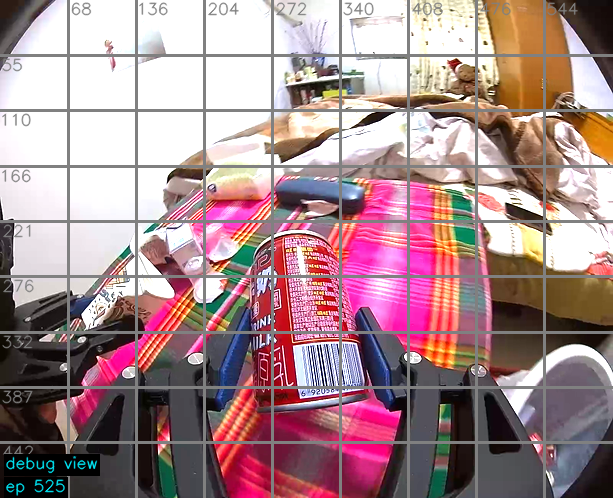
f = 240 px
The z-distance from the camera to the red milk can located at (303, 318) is 88 millimeters.
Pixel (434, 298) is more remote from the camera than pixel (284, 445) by 65 millimeters.
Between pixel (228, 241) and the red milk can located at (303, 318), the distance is 237 millimeters.
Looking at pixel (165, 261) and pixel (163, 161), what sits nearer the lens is pixel (165, 261).
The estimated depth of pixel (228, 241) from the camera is 302 millimeters.
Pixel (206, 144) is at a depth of 1449 millimeters.
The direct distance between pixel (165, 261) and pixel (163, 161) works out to 1260 millimeters.
